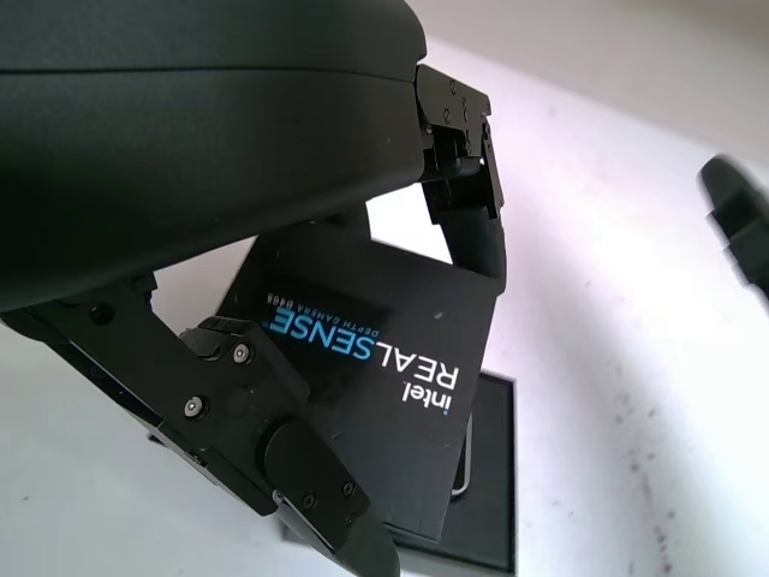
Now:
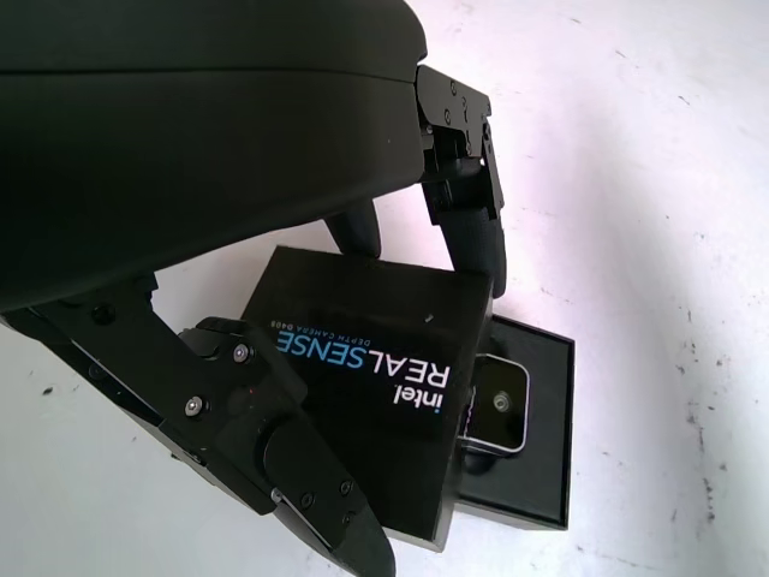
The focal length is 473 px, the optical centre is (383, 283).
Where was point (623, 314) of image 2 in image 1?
[558, 367]
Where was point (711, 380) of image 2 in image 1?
[647, 430]
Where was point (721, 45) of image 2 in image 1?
[614, 151]
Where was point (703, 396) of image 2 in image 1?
[642, 445]
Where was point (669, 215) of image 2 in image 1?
[591, 282]
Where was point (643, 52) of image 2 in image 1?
[553, 152]
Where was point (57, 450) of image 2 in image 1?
out of view
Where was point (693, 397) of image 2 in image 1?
[633, 446]
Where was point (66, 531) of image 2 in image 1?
out of view
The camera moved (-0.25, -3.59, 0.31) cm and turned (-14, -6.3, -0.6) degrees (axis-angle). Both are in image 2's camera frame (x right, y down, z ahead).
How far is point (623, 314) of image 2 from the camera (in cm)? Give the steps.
Match in image 1: (558, 367)
Lens distortion: small
Corrected for the turn = (558, 367) rotated by (14, 6.3, 0.6) degrees = (617, 254)
Shift in y = 254 − 314 = -60 px
Pixels from centre = 254 − 283 = -29 px
Depth = (focal length × move down − pixels from centre × move ahead) ÷ shift = (473 × (-3.59) − (-29) × 0.31) ÷ (-60) = (-1698.07 − (-8.99)) ÷ (-60) = -1689.08 ÷ (-60) = 28.2 cm
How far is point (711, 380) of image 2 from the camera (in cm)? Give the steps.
Match in image 1: (647, 430)
Lens distortion: small
Corrected for the turn = (647, 430) rotated by (14, 6.3, 0.6) degrees = (704, 319)
Shift in y = 319 − 380 = -61 px
Pixels from centre = 319 − 283 = 36 px
Depth = (focal length × move down − pixels from centre × move ahead) ÷ shift = (473 × (-3.59) − 36 × 0.31) ÷ (-61) = (-1698.07 − 11.16) ÷ (-61) = -1709.23 ÷ (-61) = 28.0 cm
